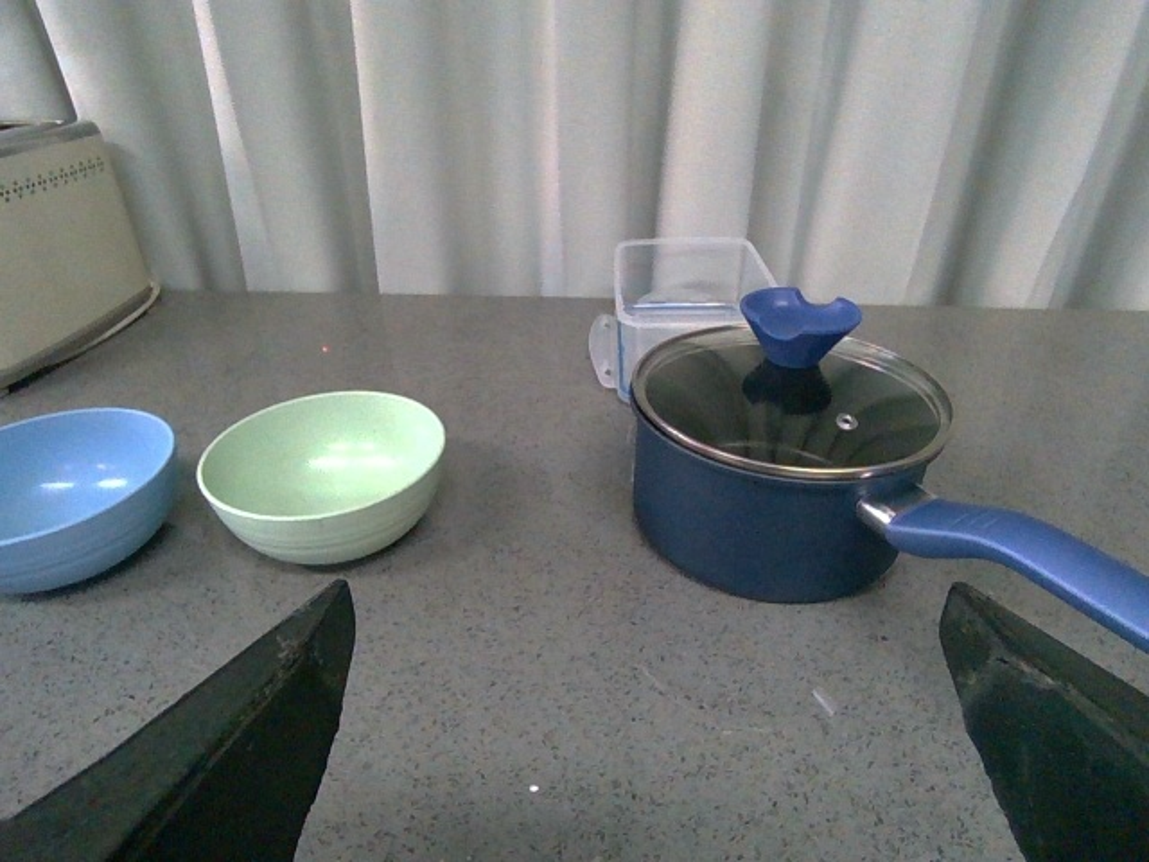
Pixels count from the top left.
Q1. Please say whether the blue bowl at (85, 474) appears left or right of the green bowl at (325, 476) in the photo.
[A] right
[B] left
A1. [B]

Q2. Please say whether the green bowl at (325, 476) is too wide for gripper fingers that open to 6 centimeters.
[A] Yes
[B] No
A2. [A]

